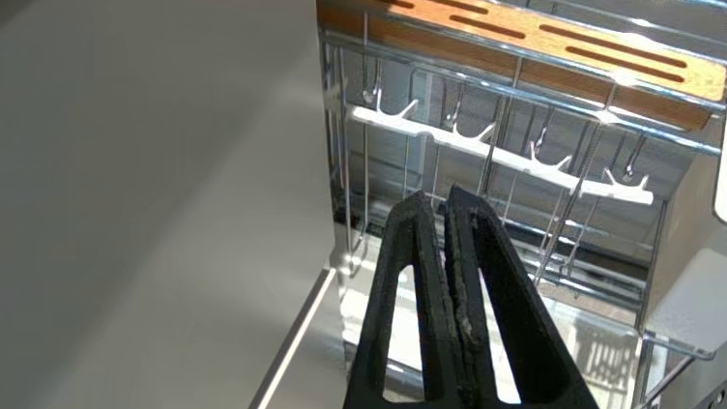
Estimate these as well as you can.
[request] How far does the surface at (520,55) sit from the surface at (21,64)? Tell me briefly.
[reply] About 368 mm.
[request] Depth to the surface at (10,384), please. Tell me briefly.
[reply] Roughly 206 mm from the viewpoint.
[request] Using depth, how far is the surface at (10,384) from the surface at (684,88)? Tell me briefly.
[reply] The distance is about 435 mm.
[request] Depth of the surface at (21,64) from the viewer? Tell me briefly.
[reply] Its depth is about 173 mm.
[request] From the surface at (201,136), how far is the surface at (54,102)? Tell me briefly.
[reply] Roughly 85 mm in a straight line.
[request] Give me the range from the camera to the surface at (684,88). Tell me briefly.
[reply] I'd estimate 439 mm.
